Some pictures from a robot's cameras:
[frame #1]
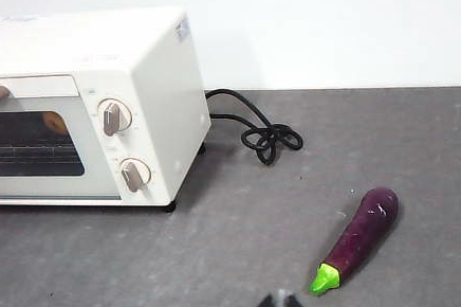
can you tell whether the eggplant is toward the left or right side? right
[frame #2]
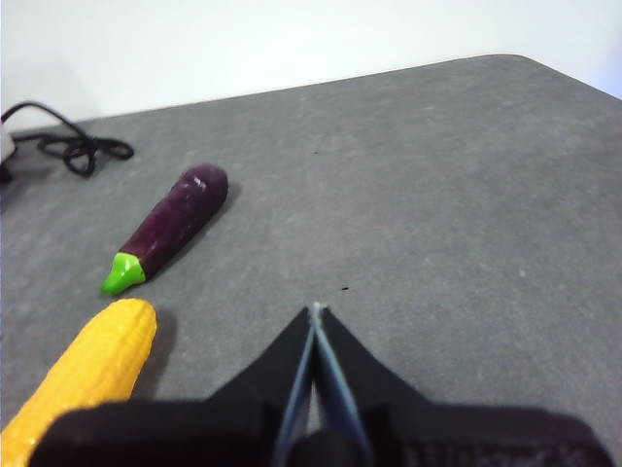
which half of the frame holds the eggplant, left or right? left
